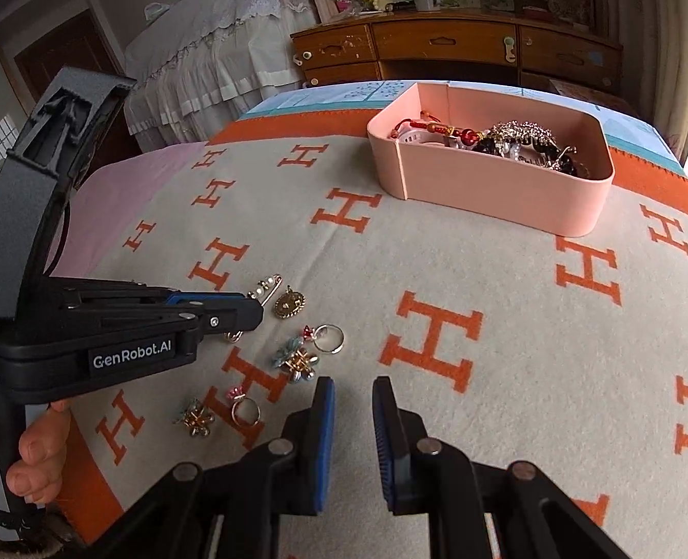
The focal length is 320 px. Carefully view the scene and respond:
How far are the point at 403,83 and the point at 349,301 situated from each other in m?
0.402

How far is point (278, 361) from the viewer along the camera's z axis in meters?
0.155

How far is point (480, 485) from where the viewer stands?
2.32 inches

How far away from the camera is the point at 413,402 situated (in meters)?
0.135

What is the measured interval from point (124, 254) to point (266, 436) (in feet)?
0.982

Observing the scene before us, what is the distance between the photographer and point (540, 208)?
0.543 ft

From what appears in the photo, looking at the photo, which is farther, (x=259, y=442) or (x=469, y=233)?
(x=469, y=233)

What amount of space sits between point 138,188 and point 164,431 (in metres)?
0.935

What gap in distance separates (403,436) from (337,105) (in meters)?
0.431

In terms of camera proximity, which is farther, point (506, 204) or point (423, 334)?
point (506, 204)

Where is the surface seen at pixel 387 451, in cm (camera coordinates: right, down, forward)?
(1.2, 4.7, 7.6)

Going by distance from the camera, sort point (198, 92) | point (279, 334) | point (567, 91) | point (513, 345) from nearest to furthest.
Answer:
1. point (513, 345)
2. point (279, 334)
3. point (567, 91)
4. point (198, 92)

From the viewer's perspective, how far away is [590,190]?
5.32 inches

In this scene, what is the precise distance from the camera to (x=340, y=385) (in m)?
0.150

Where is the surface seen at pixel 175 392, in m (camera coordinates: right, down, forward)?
(-0.109, 0.070, 0.171)

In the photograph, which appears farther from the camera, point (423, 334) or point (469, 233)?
point (469, 233)

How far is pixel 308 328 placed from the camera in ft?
0.547

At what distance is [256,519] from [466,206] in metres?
0.209

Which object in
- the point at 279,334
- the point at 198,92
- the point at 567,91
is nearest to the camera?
the point at 279,334

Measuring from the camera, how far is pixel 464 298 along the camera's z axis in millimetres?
162

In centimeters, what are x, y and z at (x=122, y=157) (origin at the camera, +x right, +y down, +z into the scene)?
(-208.2, -119.3, 225.5)

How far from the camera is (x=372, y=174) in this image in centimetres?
25.6

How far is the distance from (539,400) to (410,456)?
0.285ft
